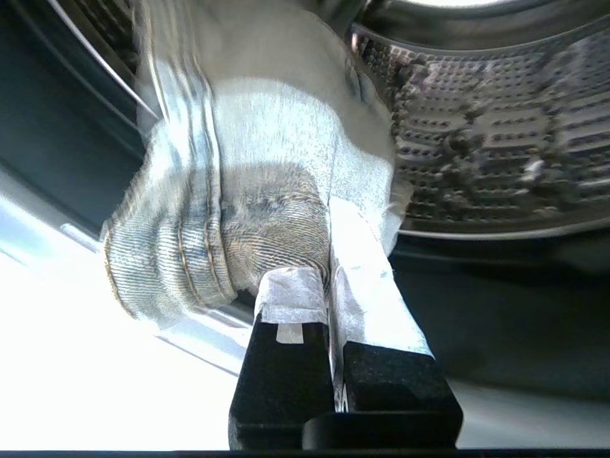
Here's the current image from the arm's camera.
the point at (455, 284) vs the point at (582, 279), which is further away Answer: The point at (455, 284).
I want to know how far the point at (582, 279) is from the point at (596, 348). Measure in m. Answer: ~0.036m.
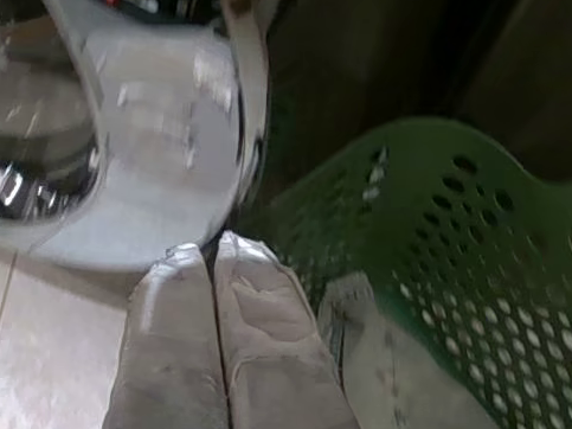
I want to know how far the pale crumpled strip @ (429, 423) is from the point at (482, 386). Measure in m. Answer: ~0.090m.
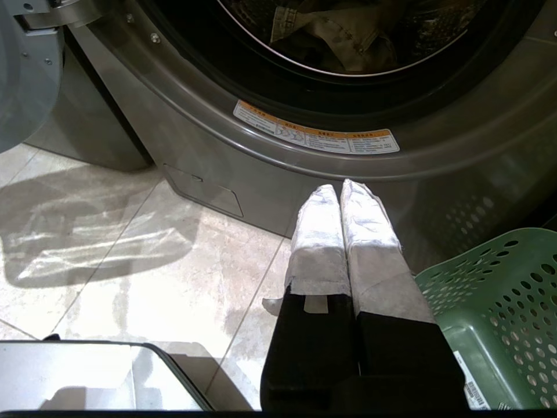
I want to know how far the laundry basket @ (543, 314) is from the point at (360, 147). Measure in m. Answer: ~0.378m.
